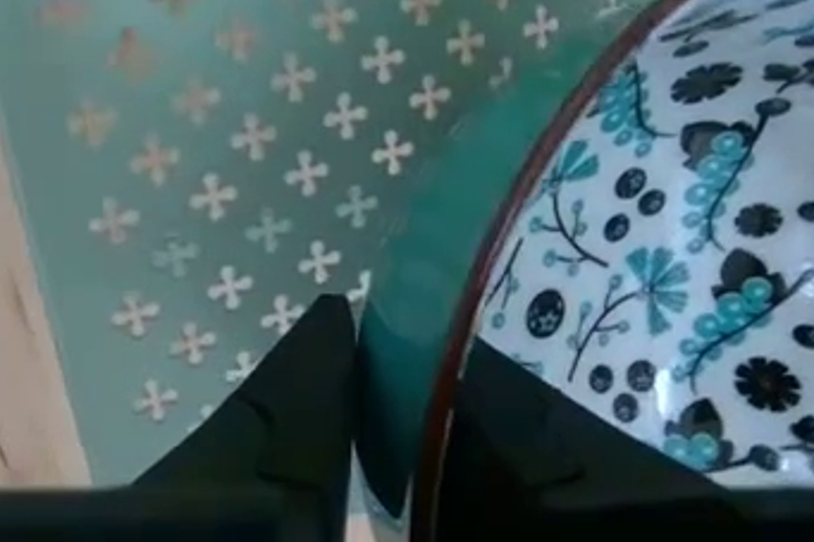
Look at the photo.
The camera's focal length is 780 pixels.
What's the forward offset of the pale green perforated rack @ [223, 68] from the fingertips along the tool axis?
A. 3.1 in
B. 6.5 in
B
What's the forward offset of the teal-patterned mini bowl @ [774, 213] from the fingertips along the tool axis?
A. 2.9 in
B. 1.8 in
B
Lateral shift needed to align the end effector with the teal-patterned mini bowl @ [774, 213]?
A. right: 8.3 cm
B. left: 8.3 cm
A
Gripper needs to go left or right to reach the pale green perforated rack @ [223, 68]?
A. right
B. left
B
